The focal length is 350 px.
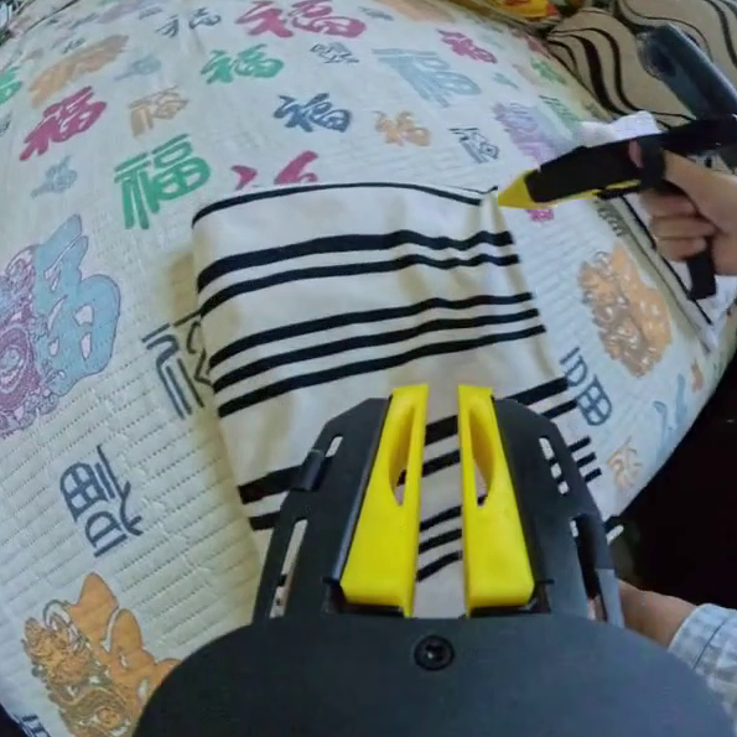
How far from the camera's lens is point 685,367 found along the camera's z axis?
1.145 ft

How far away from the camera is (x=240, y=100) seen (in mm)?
303

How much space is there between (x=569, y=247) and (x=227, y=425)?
15.26 inches

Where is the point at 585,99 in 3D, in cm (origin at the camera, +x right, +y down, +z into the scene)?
(44.1, -61.5, 53.2)

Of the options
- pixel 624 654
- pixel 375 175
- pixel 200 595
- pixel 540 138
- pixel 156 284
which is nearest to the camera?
pixel 624 654

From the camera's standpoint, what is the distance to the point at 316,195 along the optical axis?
233mm

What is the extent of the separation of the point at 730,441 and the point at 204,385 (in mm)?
757

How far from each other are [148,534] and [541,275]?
406 mm

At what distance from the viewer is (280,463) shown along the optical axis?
0.21 metres

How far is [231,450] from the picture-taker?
0.685ft

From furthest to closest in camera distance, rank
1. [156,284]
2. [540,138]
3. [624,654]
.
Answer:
[540,138] > [156,284] > [624,654]

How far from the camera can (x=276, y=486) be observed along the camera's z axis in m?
0.20

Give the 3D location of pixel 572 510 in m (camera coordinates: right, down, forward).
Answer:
(0.046, 0.034, 0.067)

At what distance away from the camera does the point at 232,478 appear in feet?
0.72

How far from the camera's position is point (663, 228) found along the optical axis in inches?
6.47

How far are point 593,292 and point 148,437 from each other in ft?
1.45

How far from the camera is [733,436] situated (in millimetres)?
372

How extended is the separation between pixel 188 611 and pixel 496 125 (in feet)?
1.98

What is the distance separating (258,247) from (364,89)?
0.951 ft

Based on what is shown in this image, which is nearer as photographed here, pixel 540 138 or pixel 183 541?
pixel 183 541

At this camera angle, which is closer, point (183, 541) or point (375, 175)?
point (183, 541)

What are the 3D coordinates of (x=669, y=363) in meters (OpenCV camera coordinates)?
(0.388, -0.010, 0.339)

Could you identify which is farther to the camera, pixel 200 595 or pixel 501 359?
pixel 501 359
